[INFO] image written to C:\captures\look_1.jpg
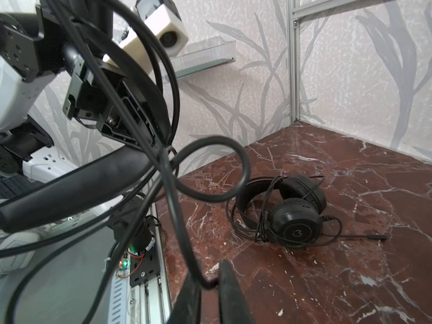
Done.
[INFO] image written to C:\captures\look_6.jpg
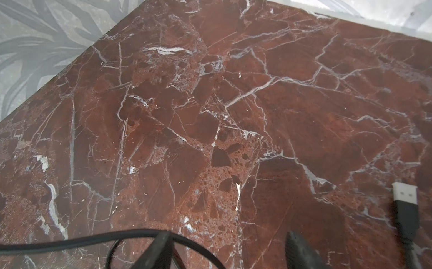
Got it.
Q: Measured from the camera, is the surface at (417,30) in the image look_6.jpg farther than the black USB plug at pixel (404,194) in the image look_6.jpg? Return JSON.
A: {"estimate": true}
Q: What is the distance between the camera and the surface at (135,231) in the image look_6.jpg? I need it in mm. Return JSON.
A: {"estimate_mm": 225}
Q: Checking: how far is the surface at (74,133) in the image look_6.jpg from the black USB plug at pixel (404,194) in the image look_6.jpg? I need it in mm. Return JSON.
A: {"estimate_mm": 461}
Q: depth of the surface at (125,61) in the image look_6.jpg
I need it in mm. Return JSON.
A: {"estimate_mm": 402}
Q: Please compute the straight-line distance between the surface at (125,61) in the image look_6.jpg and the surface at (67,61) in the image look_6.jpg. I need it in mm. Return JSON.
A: {"estimate_mm": 253}
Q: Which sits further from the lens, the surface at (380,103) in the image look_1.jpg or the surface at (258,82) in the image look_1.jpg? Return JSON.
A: {"estimate": "surface at (258,82) in the image look_1.jpg"}
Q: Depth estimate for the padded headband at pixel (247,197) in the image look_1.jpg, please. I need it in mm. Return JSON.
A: {"estimate_mm": 522}
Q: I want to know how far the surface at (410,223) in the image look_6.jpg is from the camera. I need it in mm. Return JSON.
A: {"estimate_mm": 147}
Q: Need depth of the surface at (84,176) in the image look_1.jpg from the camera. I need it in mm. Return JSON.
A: {"estimate_mm": 167}
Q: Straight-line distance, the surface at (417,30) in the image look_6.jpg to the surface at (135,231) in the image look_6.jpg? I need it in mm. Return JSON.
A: {"estimate_mm": 440}
